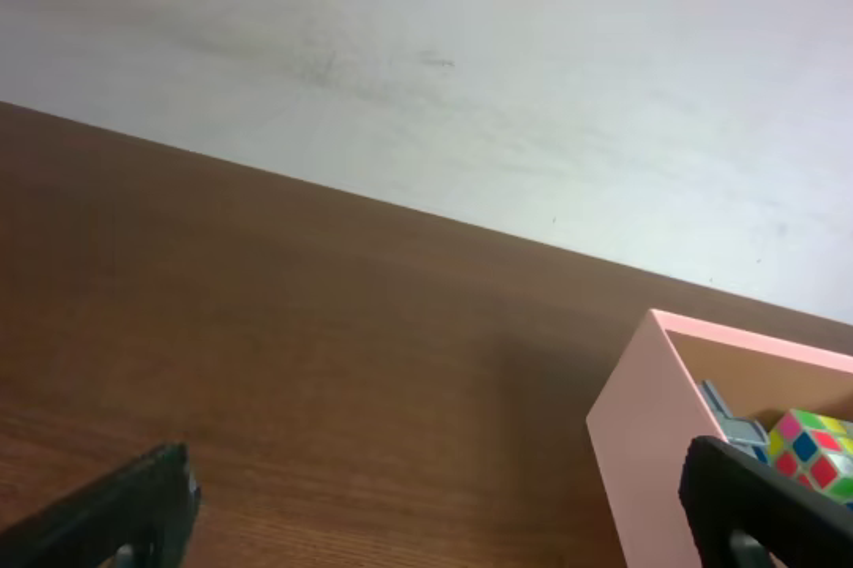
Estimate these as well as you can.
**Tell me whether the coloured puzzle cube near (826, 452) is left or right of the end effector.**
Right.

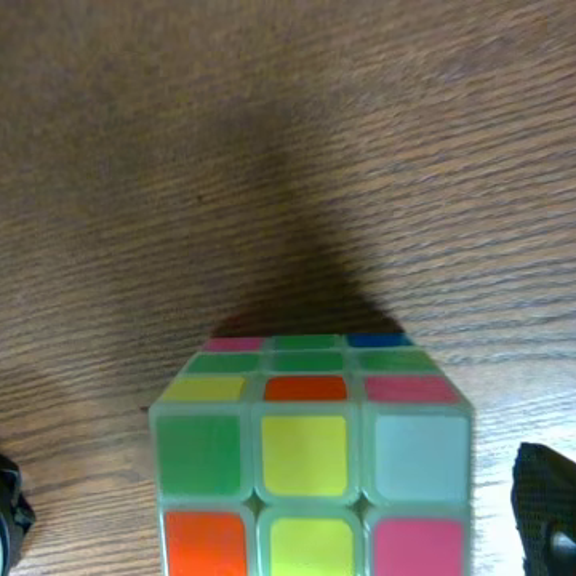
**Tell me whether the colour cube near (312, 423) is left or right of the end effector.**
Right.

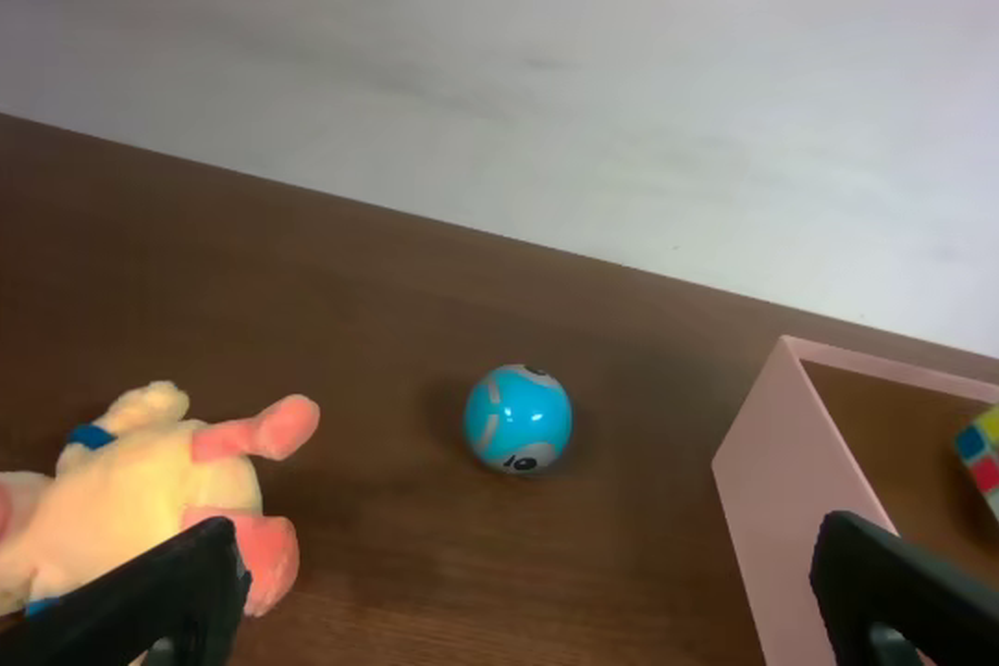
**Tell me whether the colour cube near (996, 443) is left or right of the end effector.**
Right.

